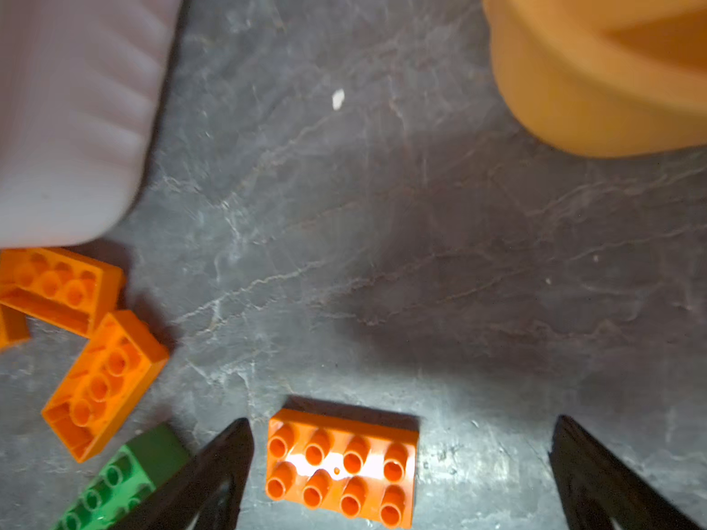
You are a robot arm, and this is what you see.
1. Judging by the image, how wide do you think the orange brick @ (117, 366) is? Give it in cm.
Just about 4 centimeters.
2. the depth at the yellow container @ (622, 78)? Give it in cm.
The yellow container @ (622, 78) sits about 5 centimeters away.
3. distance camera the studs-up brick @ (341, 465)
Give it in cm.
I'd estimate 12 centimeters.
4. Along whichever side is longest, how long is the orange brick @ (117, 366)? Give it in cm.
close to 7 centimeters
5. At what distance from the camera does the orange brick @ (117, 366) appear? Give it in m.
Close to 0.15 meters.
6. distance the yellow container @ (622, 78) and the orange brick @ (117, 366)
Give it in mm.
I get 209 millimeters.
